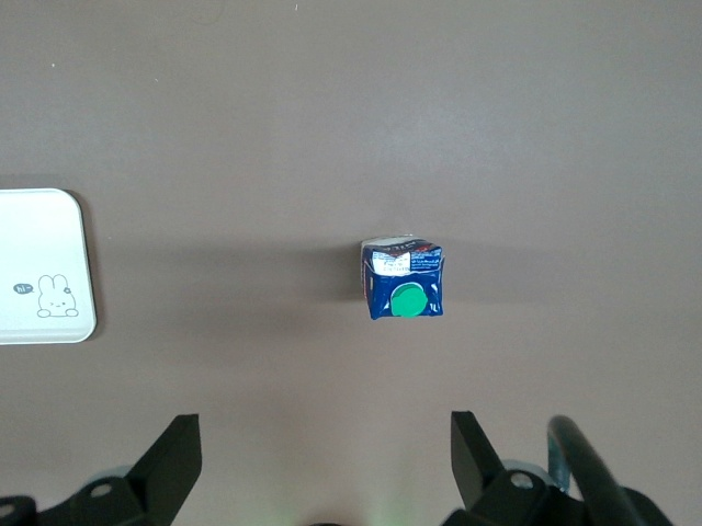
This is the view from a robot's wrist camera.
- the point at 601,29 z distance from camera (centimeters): 52.9
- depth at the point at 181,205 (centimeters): 58.2
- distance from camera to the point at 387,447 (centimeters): 64.6
